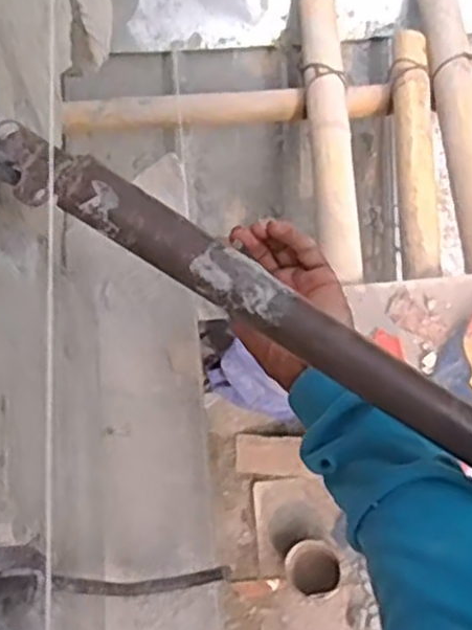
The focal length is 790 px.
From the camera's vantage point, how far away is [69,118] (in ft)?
5.233

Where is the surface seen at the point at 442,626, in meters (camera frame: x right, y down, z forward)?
(0.100, 0.150, 0.389)

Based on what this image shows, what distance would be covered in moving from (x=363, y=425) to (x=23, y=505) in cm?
19.7

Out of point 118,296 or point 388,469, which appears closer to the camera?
point 388,469

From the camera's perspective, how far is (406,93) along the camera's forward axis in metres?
1.560

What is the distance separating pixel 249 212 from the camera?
1797mm

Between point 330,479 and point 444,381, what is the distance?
2.916 ft

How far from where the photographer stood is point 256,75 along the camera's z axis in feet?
5.762

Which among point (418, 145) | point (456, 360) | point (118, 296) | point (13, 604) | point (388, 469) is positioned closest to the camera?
point (13, 604)

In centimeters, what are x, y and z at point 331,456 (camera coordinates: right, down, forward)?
(5.8, 8.5, 48.1)

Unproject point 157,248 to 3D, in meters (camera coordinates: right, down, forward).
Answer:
(-0.042, -0.036, 0.425)

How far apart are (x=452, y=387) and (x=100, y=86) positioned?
3.257 feet

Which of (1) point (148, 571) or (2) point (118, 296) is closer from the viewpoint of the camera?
(1) point (148, 571)

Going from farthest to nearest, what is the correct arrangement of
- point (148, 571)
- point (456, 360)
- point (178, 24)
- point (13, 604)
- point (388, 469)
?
point (178, 24) > point (456, 360) > point (148, 571) > point (388, 469) > point (13, 604)

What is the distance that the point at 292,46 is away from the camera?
1.721 m

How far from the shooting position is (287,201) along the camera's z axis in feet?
5.950

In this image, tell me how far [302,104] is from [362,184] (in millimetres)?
286

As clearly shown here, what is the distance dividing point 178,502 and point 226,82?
1.355 metres

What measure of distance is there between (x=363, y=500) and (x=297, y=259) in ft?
0.620

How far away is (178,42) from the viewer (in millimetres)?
1712

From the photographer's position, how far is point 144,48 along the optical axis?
1.705 metres

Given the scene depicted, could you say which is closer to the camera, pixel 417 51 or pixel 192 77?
pixel 417 51

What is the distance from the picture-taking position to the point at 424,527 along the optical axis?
0.418 m
